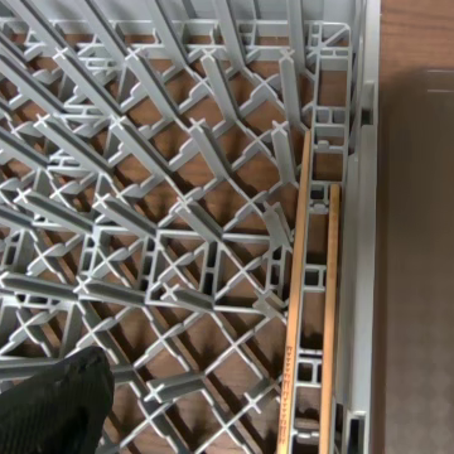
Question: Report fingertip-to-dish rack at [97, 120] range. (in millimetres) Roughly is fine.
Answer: 339

